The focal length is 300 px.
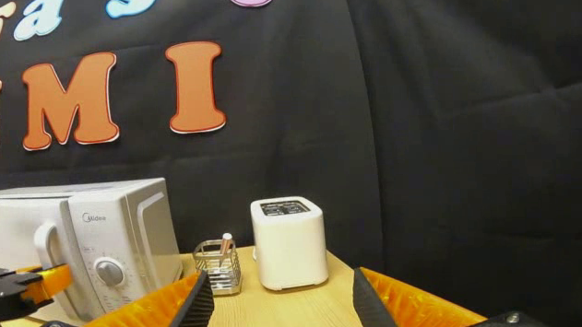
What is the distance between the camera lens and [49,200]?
0.286 meters

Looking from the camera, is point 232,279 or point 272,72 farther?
point 272,72

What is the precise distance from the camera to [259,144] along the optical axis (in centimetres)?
80.9

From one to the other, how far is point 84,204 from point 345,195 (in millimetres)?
705

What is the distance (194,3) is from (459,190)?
3.155 ft

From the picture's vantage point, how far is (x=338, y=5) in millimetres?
870

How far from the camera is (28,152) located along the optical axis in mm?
629

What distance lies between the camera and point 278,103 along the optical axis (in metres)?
0.819

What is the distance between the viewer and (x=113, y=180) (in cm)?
70.8

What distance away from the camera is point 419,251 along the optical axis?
2.464 feet

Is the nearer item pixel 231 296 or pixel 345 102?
pixel 231 296

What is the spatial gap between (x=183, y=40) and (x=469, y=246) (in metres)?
1.000

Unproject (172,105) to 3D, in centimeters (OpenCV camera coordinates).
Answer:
(-32.3, -17.7, 74.5)

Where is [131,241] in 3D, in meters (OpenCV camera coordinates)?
(-0.206, 0.120, 0.332)

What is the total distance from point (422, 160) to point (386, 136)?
15.3 cm

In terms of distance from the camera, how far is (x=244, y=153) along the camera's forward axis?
79.9cm

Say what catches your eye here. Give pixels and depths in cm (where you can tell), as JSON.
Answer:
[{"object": "handle", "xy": [47, 251]}, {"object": "microwave", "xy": [90, 238], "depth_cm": 30.5}, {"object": "small clear holder", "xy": [218, 265]}, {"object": "white toaster", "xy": [290, 243], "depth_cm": 48.2}]

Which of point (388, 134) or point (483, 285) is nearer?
point (483, 285)
